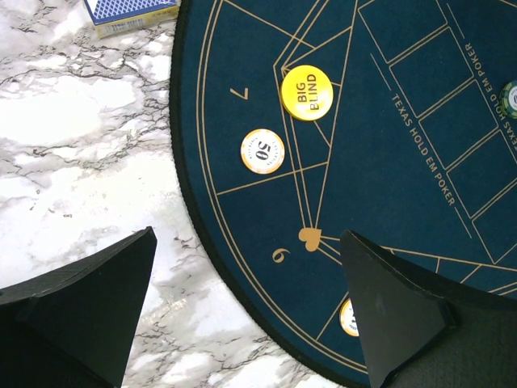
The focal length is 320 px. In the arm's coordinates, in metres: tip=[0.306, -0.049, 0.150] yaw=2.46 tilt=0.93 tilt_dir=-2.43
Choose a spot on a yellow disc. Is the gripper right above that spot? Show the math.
Yellow disc: at (308, 92)
Going straight down, the gripper lands at: (218, 224)
Error right in the image ≈ 0.081 m
Error up in the image ≈ 0.120 m
Image right, in the arm's axes = (cos(yaw), sin(yaw)) = (cos(2.46), sin(2.46)) = (-0.777, 0.630)
Image up, in the arm's axes = (-sin(yaw), cos(yaw)) = (-0.630, -0.777)
Move = error right × image right + error up × image up = 0.081 × (-0.777, 0.630) + 0.120 × (-0.630, -0.777) = (-0.139, -0.042) m
Target = tip + move = (0.306, -0.049) + (-0.139, -0.042) = (0.167, -0.091) m
Length of the move = √((-0.139)² + (-0.042)²) = 0.145 m
Lined up (within 0.02 m)? 0.145 ≥ 0.02, so no
